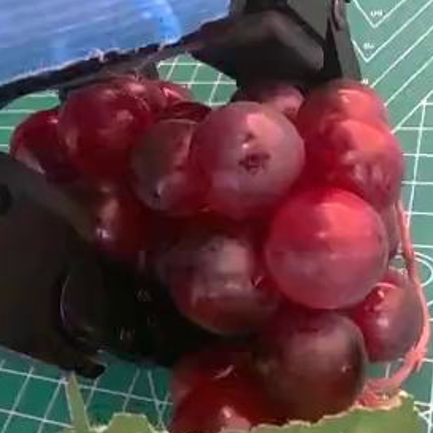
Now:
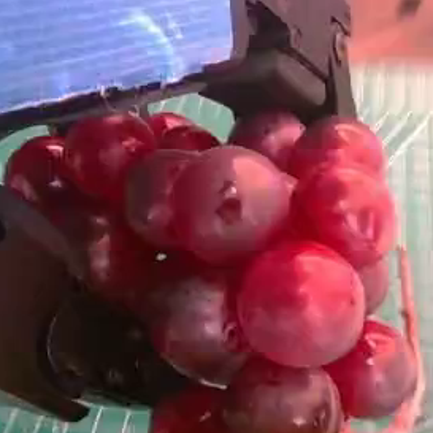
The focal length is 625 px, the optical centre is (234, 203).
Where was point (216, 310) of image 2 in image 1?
moved
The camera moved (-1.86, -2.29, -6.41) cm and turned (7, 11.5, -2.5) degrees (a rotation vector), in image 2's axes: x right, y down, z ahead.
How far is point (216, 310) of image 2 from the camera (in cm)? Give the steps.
Match in image 1: it moved, so can't triangulate
Depth by eye ≈ 9.0 cm
